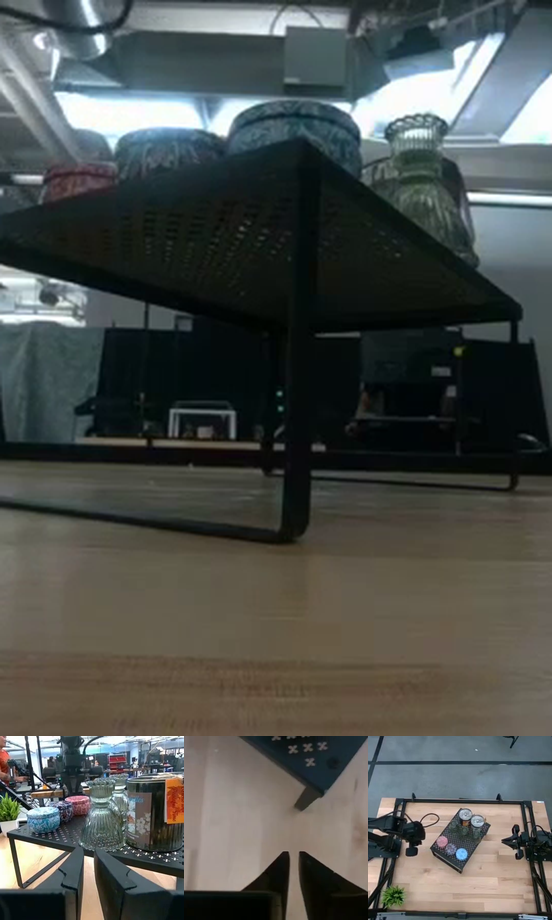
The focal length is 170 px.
Pixel x=127, y=761: how much farther than pixel x=29, y=832? Answer in centimetres. A rough figure will do.
327

Depth difference? pixel x=120, y=765 vs. pixel x=2, y=801. Answer in centimetres. A rough figure will do.
295

Which has the larger depth value, pixel x=111, y=807 or the orange tag located at x=182, y=800?
pixel x=111, y=807

What's the depth to pixel x=158, y=844? Answer in centimetres. A rough figure will do.
22

What distance is pixel x=17, y=747 from the camera at? Answer in centimetres. A rough figure will do.
268

Tell me the distance between the orange tag located at x=182, y=800 and pixel x=17, y=747. Answer in centimetres. A rough figure will do.
314

How long would a straight line from pixel x=111, y=807 to pixel x=158, y=844 be? Answer in centimetres. A rough figure will do.
8

